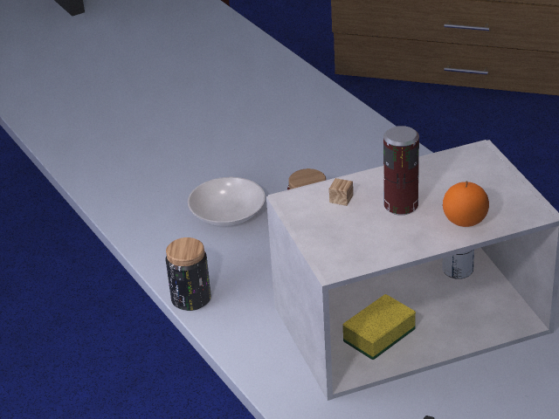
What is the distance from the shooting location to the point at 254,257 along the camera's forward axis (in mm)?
2207

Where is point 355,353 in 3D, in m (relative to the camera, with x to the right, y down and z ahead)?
(0.121, 0.230, 1.978)

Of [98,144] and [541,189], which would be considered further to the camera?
[541,189]

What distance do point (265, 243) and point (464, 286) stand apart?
14.74 inches

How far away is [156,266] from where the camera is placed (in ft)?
7.23

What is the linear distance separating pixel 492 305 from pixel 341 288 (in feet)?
0.84

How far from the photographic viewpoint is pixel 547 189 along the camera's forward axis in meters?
3.35

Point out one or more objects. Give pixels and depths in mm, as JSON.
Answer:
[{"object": "bowl", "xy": [226, 201], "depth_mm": 2346}, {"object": "can", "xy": [401, 169], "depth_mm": 1847}]

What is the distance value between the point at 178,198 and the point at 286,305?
0.45 meters

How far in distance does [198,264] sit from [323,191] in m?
0.25

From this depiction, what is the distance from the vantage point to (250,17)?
168.20 inches

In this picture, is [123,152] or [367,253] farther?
[123,152]

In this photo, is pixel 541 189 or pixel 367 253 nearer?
pixel 367 253

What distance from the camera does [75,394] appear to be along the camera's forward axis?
281.1 centimetres

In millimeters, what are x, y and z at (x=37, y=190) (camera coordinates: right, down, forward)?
(-684, -53, 3485)

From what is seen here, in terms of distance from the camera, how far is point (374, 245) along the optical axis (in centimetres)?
184.4

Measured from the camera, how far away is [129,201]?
7.779 feet

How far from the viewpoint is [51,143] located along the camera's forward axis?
2.55 metres
